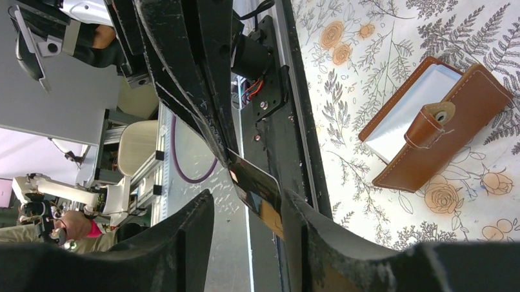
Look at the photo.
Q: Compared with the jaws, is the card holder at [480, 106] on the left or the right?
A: Right.
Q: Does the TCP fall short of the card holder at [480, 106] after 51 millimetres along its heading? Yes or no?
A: Yes.
